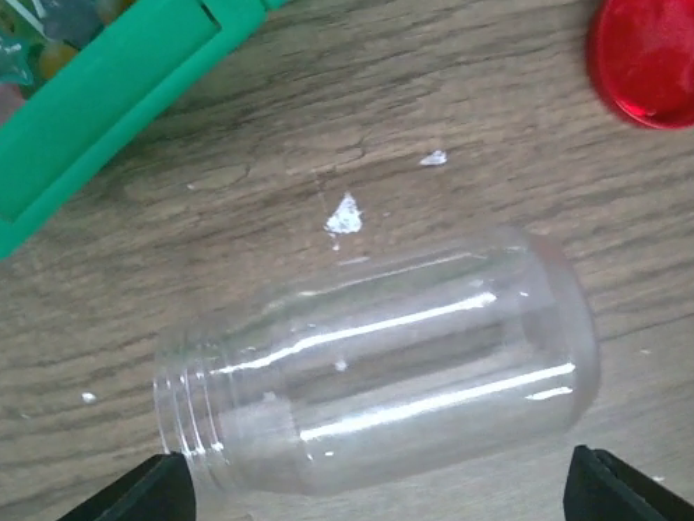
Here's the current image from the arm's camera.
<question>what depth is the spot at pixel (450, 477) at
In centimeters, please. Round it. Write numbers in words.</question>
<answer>twenty-three centimetres</answer>
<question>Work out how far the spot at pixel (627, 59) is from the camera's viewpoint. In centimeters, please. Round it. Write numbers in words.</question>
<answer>twenty-two centimetres</answer>
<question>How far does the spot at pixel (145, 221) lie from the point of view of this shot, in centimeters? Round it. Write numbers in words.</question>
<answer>twenty-one centimetres</answer>
